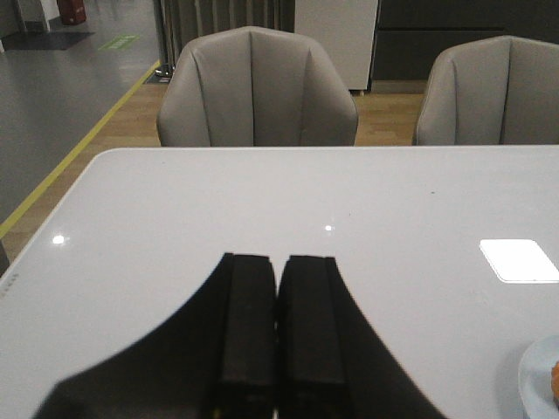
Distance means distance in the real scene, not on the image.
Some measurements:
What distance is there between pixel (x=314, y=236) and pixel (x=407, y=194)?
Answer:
20.0 centimeters
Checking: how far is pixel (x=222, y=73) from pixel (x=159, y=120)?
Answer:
20.0 centimeters
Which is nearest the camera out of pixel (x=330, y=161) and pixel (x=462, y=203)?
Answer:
pixel (x=462, y=203)
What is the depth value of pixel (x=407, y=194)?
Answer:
72.2 centimeters
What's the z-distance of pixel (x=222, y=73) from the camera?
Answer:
106.1 centimeters
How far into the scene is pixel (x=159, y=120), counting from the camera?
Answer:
98.3 centimeters
